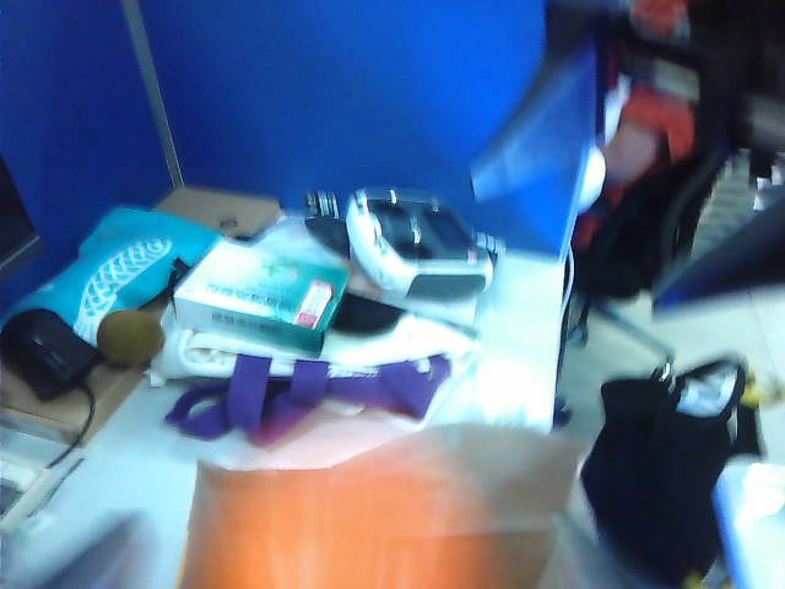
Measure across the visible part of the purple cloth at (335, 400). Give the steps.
Physical size ≈ 24.5 cm
Opposite edges: (178, 399), (431, 401)
Apparent size = √((431 - 178)² + (401 - 399)²) = 253 px
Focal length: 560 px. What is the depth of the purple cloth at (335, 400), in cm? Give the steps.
Depth = focal length · physical size / apparent size = 560 · 24.5 / 253 = 54.2 cm
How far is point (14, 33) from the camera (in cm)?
53.9
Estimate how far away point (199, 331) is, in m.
0.56
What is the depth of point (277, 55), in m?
0.71
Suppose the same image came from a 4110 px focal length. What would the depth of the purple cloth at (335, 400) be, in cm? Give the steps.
Depth = focal length · physical size / apparent size = 4110 · 24.5 / 253 = 398.0 cm
